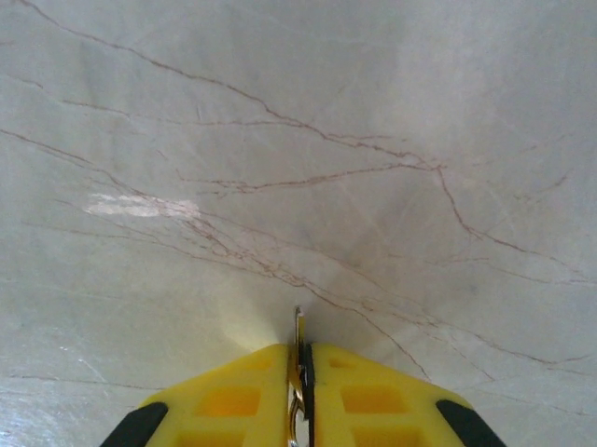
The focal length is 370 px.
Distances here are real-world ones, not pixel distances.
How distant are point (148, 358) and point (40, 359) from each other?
3.0 centimetres

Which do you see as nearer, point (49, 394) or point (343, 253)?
point (343, 253)

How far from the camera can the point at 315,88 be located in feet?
0.210

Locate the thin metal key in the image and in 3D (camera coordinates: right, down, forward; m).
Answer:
(298, 326), at (0.001, 0.024, 0.088)

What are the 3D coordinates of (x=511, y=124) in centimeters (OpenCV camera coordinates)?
(3.9, -1.8, 6.5)

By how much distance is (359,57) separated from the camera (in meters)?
0.061

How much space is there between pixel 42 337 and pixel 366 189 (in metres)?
0.089

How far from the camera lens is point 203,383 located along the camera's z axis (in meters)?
0.072

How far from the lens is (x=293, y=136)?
6.8 centimetres

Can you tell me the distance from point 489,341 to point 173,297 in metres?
0.077

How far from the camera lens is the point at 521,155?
6.8cm

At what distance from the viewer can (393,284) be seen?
0.082m

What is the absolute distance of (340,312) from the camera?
86mm

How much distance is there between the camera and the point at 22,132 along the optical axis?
0.069 m

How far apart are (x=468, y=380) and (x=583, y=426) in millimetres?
39

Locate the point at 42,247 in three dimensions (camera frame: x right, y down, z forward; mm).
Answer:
(-56, 5, 81)

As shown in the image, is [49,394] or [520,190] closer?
[520,190]

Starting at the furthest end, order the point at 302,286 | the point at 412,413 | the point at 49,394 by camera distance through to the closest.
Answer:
the point at 49,394, the point at 302,286, the point at 412,413
